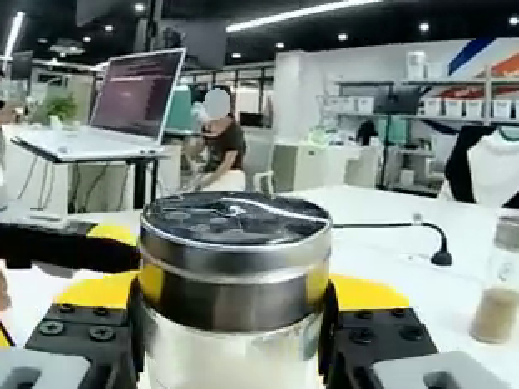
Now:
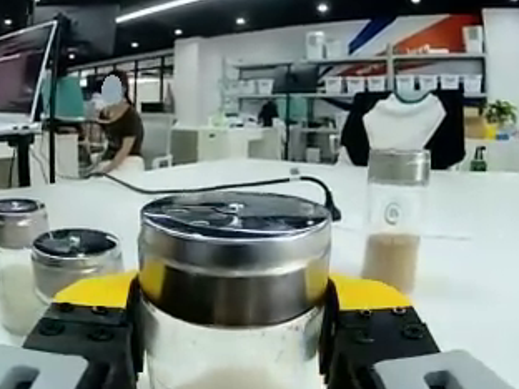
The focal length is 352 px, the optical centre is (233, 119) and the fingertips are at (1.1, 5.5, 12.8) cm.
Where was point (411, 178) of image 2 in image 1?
out of view
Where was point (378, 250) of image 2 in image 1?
[490, 305]
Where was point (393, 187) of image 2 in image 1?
[513, 253]
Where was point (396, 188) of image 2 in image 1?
[515, 254]
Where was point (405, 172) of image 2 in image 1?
out of view
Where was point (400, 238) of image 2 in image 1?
[508, 294]
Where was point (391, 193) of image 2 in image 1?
[510, 257]
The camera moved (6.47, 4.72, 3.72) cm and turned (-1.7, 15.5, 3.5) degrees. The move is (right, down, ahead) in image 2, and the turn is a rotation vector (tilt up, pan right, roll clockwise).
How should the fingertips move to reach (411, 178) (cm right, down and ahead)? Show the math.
In image 1: out of view, so can't triangulate
Estimated depth: about 24.2 cm
Right of the camera: about 13.6 cm
Down from the camera: about 4.5 cm
Offset = (right, down, depth) - fingertips = (13.6, 4.5, 24.2) - (1.1, 5.5, 12.8) = (12.5, -1.0, 11.4) cm
Between the fingers? no
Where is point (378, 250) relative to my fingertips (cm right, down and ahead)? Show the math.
In image 1: (490, 305)
Lens distortion: too large to triangulate
Estimated depth: about 25.4 cm
Right of the camera: about 11.8 cm
Down from the camera: about 10.6 cm
Offset = (right, down, depth) - fingertips = (11.8, 10.6, 25.4) - (1.1, 5.5, 12.8) = (10.7, 5.1, 12.6) cm
Between the fingers? no
